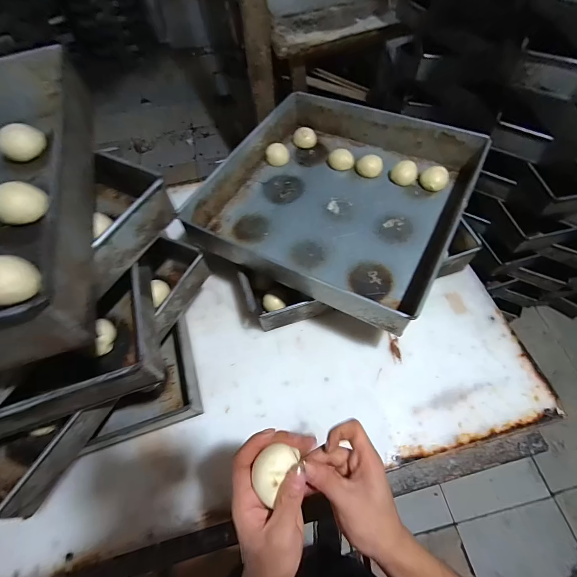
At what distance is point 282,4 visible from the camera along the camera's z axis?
56.26 inches

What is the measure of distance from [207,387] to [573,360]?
1.588 metres

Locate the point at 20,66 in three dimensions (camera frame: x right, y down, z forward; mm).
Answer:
(-335, -275, 414)

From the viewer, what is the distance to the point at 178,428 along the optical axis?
1.561 feet

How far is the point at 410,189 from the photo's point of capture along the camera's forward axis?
0.622 m

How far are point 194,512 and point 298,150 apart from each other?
69.0 centimetres

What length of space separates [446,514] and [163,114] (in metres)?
2.944

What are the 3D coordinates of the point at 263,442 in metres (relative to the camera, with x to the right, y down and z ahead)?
(-0.023, 0.140, 0.275)

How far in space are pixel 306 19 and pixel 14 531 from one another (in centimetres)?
174.9

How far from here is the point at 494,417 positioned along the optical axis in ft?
1.475

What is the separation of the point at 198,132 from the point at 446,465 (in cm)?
244.9

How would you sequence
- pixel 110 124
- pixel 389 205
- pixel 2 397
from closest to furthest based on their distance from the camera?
pixel 2 397
pixel 389 205
pixel 110 124

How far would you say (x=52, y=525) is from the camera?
0.421 metres

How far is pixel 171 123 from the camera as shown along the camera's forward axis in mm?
2428

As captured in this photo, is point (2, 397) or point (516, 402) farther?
point (516, 402)

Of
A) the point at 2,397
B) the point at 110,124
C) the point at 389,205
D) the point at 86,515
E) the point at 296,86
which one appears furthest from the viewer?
the point at 110,124

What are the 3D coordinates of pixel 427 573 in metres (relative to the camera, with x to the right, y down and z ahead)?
(0.122, 0.251, 0.257)

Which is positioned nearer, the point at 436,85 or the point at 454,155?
the point at 454,155

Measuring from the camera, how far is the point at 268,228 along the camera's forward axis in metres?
0.592

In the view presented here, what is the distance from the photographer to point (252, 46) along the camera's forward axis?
1.184m

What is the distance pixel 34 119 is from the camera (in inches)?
18.35

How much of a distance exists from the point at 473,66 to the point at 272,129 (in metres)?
0.630

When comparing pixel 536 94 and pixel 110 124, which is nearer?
pixel 536 94
